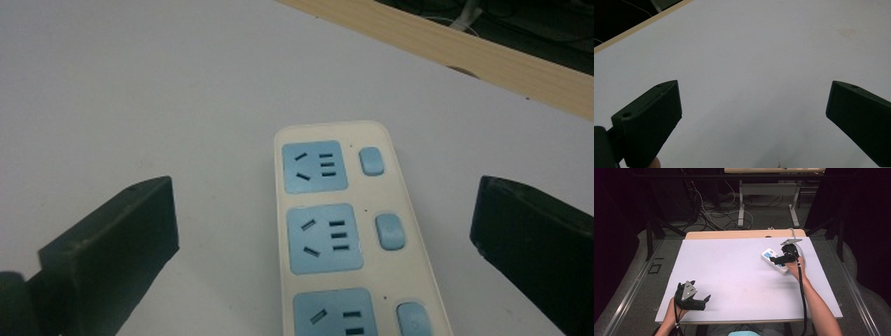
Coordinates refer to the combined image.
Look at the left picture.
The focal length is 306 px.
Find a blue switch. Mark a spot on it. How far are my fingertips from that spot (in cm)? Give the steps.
Where the fingertips would meet: at (320, 185), depth ≈ 11.2 cm
Blue switch: at (389, 231), depth ≈ 14.9 cm
Forward = object depth - fingertip depth = 14.9 - 11.2 = 3.7 cm
Right of the fingertips ≈ 3.7 cm
Down from the fingertips ≈ 2.5 cm
Straight-line distance = √(forward² + right² + down²) = √(3.7² + 3.7² + 2.5²) = 5.8 cm
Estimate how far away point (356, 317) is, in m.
0.129
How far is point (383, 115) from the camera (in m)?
0.234
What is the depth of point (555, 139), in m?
0.216
